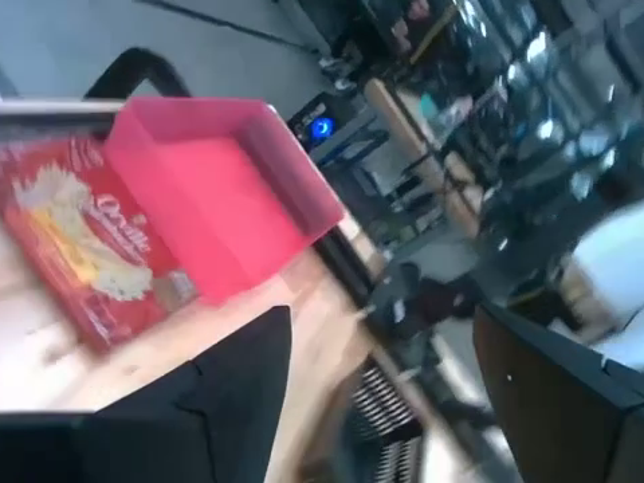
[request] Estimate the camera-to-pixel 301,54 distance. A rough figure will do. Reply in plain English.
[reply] Roughly 396cm.
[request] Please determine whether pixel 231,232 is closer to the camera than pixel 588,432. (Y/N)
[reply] N
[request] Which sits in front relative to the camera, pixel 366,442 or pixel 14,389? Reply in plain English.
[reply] Pixel 14,389 is nearer.
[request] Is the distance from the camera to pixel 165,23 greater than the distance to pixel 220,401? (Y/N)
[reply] Y
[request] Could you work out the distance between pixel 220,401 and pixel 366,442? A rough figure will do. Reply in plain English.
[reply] approx 42cm
